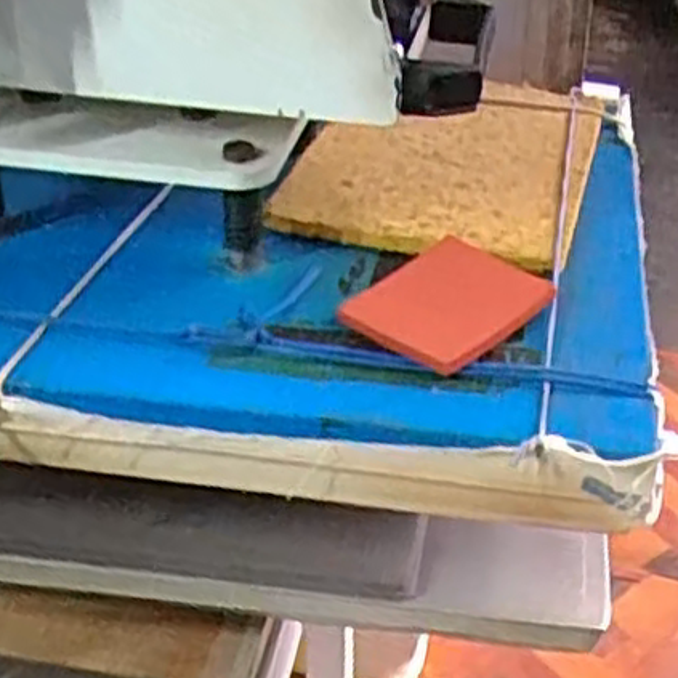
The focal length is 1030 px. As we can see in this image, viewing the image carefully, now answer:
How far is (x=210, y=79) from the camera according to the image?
0.526m

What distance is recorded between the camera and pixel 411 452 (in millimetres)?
480

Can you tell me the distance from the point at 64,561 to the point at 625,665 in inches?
49.20

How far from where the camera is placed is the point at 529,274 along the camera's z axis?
55.8cm

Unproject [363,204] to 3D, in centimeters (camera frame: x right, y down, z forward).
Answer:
(1.5, -8.2, 62.7)

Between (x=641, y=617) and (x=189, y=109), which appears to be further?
(x=641, y=617)

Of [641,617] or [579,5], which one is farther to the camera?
[641,617]

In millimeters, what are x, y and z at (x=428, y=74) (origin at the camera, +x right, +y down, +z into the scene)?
(45, -134, 517)

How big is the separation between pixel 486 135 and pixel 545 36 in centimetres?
85.3

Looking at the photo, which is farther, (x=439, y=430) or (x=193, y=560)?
(x=193, y=560)

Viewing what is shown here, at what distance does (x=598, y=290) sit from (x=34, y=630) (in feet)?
1.316

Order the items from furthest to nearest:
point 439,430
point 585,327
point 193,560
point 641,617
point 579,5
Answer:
point 641,617 → point 579,5 → point 193,560 → point 585,327 → point 439,430

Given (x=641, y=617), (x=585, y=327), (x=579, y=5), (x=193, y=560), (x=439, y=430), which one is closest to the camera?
(x=439, y=430)

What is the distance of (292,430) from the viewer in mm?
488

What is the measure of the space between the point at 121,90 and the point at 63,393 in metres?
0.158

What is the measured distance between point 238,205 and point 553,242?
0.603 feet

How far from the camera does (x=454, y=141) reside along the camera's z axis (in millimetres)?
703

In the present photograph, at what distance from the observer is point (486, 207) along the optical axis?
629 mm

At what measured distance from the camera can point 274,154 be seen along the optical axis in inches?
21.56

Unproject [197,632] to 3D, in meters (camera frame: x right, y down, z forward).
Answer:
(-0.086, 0.180, 0.654)

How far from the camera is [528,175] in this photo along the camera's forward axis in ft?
2.187

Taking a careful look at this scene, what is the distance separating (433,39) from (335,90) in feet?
0.440

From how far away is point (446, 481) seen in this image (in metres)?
0.484
